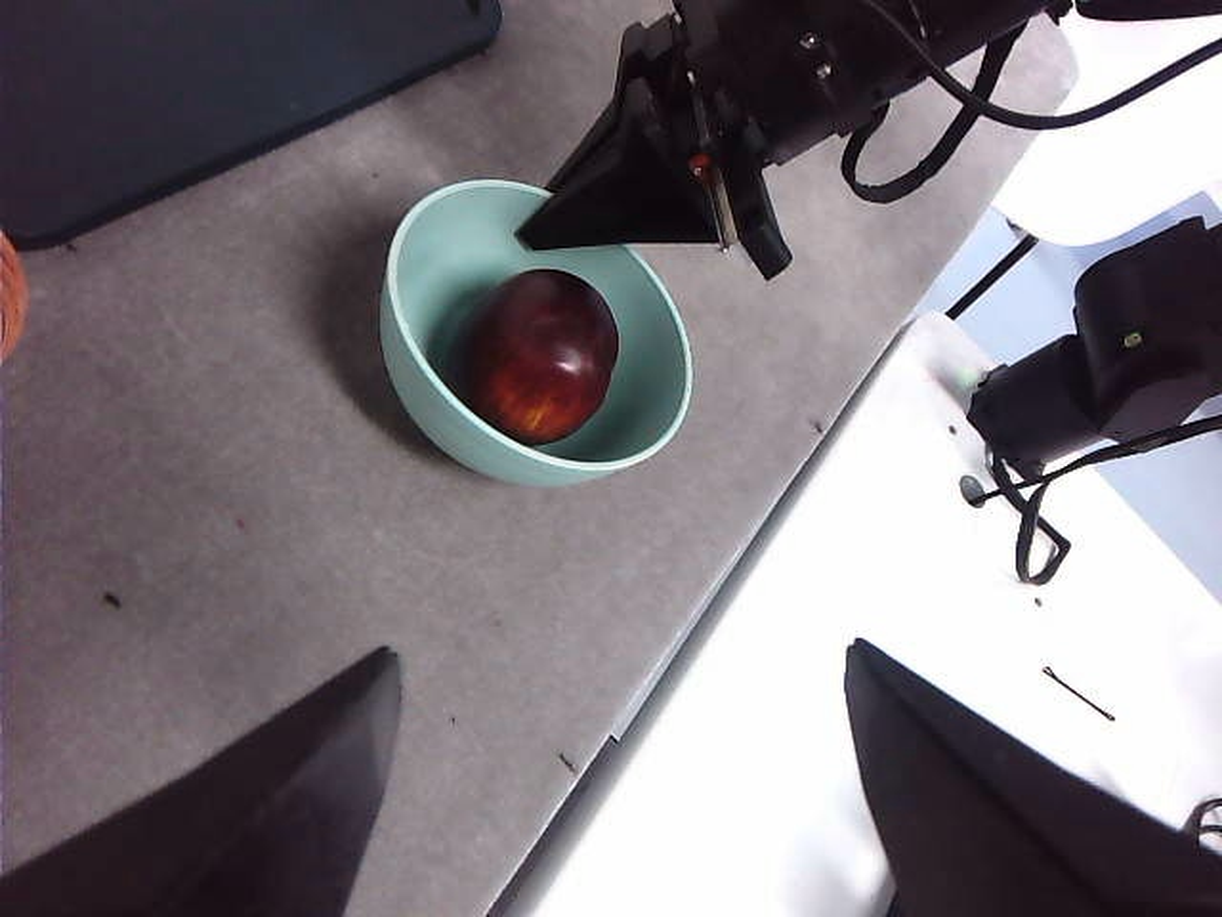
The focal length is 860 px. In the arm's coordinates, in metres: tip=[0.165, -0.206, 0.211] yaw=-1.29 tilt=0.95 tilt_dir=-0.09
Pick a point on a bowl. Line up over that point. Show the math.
Bowl: at (455, 249)
Spot straight below the gripper: (358, 818)
Error right in the image: about -0.001 m
Error up in the image: about 0.198 m
Image right, in the arm's axes = (cos(yaw), sin(yaw)) = (cos(-1.29), sin(-1.29)) = (0.277, -0.961)
Image up, in the arm's axes = (-sin(yaw), cos(yaw)) = (0.961, 0.277)
Move = error right * image right + error up * image up = -0.001 * (0.277, -0.961) + 0.198 * (0.961, 0.277) = (0.190, 0.056) m
New position = tip + move = (0.165, -0.206) + (0.190, 0.056) = (0.355, -0.150) m
Length of the move = sqrt(0.190^2 + 0.056^2) = 0.198 m
Already lined up (within 0.02 m)? 0.198 >= 0.02, so no
